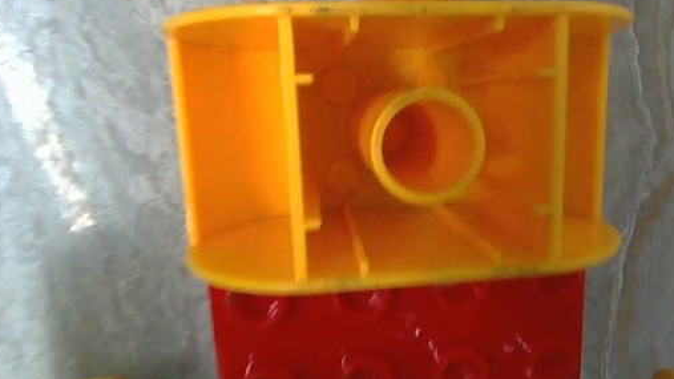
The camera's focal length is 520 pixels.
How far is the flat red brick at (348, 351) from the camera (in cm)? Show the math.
Physical size ≈ 6.2 cm
Opposite edges: (217, 357), (581, 341)
Apparent size = √((581 − 217)² + (357 − 341)²) = 364 px
Depth = focal length × physical size / apparent size = 520 × 6.2 / 364 = 8.9 cm
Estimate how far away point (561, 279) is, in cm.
8.8
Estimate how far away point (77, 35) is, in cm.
8.8
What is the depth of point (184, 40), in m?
0.070
